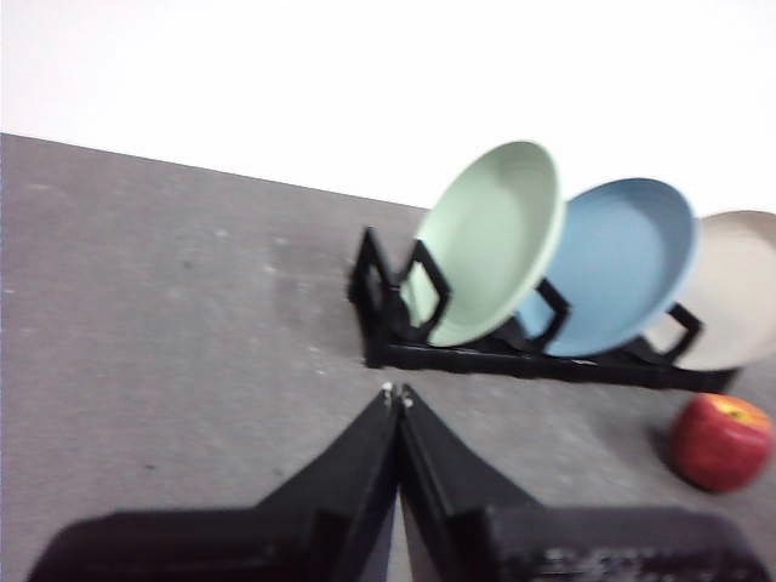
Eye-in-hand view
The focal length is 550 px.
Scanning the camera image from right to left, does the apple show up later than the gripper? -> no
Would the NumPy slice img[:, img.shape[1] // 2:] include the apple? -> yes
